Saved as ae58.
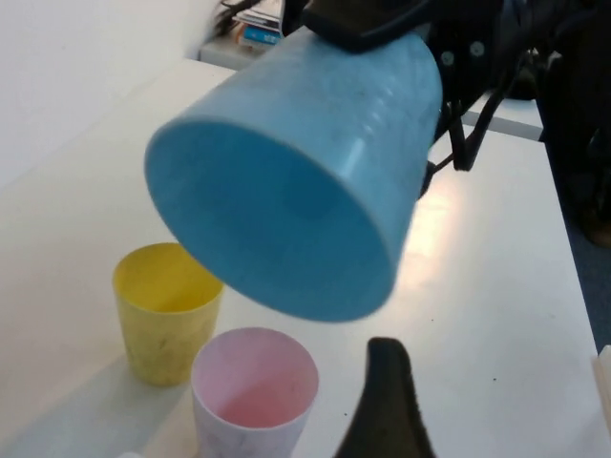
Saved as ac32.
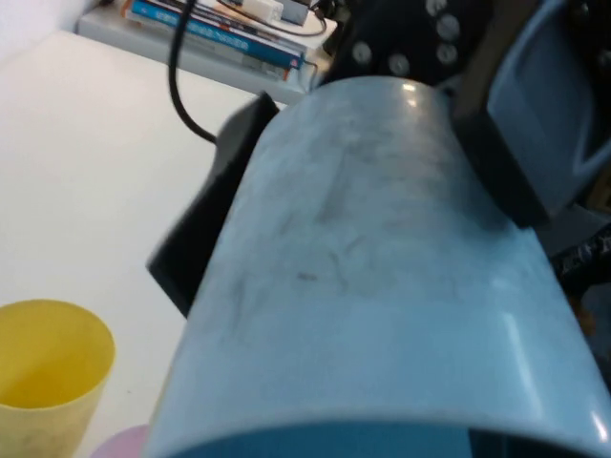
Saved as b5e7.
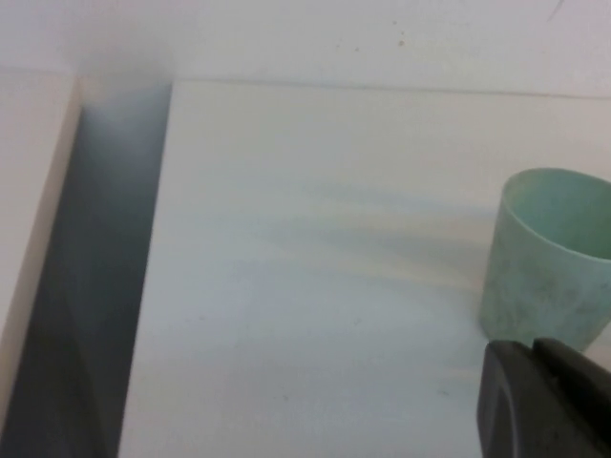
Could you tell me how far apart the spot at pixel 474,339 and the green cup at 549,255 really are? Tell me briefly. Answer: Around 0.087 m.
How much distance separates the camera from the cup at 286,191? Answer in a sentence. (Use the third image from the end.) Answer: I'd estimate 0.245 m.
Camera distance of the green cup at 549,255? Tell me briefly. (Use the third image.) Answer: Approximately 0.269 m.
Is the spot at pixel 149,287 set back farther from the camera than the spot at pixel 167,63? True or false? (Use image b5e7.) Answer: False
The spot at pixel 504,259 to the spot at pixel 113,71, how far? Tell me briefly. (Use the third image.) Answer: ~0.435 m
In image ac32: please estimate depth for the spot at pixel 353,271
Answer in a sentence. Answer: Its depth is about 0.091 m.
